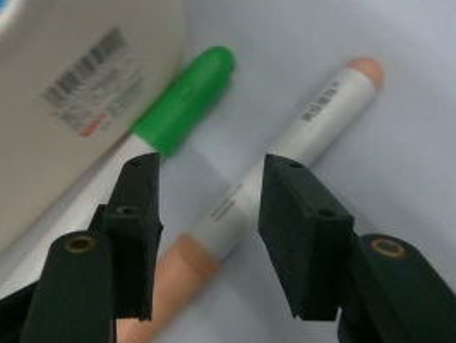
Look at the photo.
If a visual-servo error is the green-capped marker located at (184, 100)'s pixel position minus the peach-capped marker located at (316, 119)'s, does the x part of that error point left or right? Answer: left
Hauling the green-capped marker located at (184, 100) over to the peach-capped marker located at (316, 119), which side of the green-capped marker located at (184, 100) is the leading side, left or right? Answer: right
